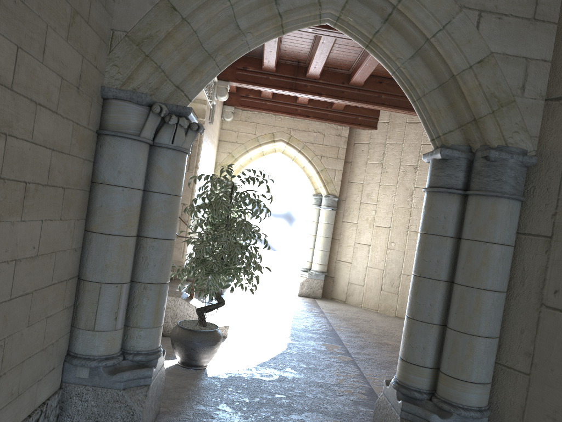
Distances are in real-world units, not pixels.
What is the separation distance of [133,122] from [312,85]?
4584 millimetres

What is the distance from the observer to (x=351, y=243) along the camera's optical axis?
8.20 m

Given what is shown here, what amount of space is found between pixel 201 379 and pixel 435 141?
231 centimetres

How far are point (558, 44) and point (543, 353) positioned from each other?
1528 mm

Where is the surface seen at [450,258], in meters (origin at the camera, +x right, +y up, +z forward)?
(0.88, -0.25, 2.53)

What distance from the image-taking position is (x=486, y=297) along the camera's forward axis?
7.79 ft

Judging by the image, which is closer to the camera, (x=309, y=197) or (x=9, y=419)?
(x=9, y=419)

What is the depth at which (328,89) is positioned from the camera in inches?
260

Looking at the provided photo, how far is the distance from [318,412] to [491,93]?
223 centimetres

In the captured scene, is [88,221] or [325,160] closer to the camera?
[88,221]

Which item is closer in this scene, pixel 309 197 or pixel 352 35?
pixel 352 35

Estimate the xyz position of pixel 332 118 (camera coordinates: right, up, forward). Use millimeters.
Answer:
(851, 1516, 8096)

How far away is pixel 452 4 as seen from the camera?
2409 millimetres

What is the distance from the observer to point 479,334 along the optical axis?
2.37 meters

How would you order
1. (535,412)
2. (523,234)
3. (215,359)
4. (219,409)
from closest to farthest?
(535,412) → (523,234) → (219,409) → (215,359)

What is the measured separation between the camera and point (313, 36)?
18.3 feet

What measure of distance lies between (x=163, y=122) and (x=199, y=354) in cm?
193

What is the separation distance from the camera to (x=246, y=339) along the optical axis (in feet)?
15.8

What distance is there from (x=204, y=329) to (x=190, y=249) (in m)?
2.82

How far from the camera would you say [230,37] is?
8.26ft

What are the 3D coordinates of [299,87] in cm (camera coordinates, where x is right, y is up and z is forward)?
(24, 165, 658)

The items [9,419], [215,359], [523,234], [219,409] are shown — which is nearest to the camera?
[9,419]

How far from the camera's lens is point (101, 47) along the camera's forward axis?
87.7 inches
